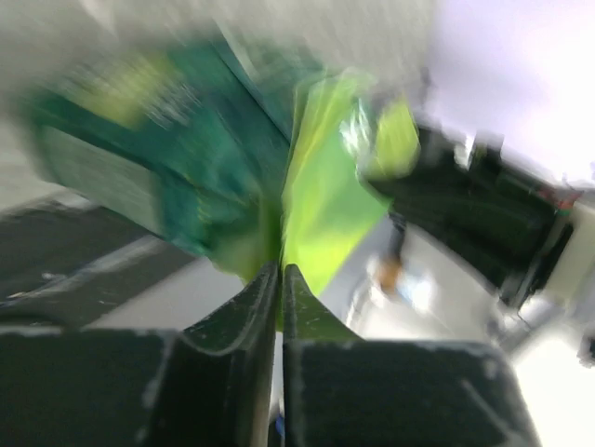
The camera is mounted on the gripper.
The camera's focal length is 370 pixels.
real distance the surface at (19, 107) to the surface at (27, 234): 84 mm
the surface at (540, 78) distance from lens: 612 mm
the surface at (449, 304) distance from lens: 942 mm
3D dist the surface at (540, 78) to the surface at (538, 216): 558 mm
direct distance the surface at (482, 157)–the surface at (449, 304): 776 mm
the surface at (538, 216) observed depth: 197 mm
the surface at (361, 295) camera range: 880 mm
the surface at (19, 107)/the surface at (482, 157) closer to camera: The surface at (19, 107)
